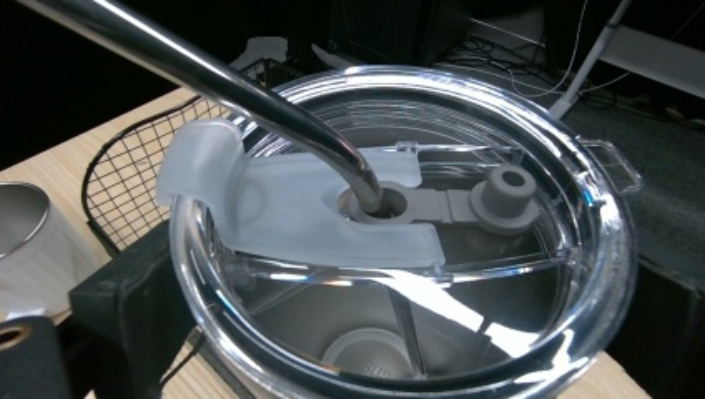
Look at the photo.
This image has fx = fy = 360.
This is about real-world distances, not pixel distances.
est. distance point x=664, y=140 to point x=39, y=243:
2194 mm.
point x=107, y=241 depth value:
306 mm.
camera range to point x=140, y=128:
505 mm.
